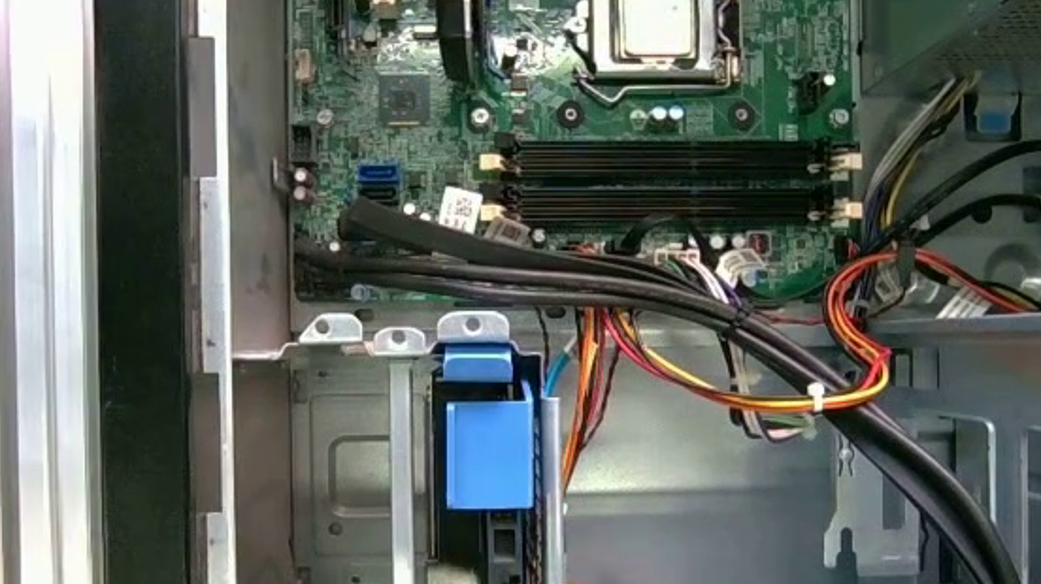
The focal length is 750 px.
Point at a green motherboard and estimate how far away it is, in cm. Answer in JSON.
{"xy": [374, 100], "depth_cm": 32.0}
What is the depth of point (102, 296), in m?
0.160
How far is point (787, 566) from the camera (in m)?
0.343
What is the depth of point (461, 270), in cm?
25.0
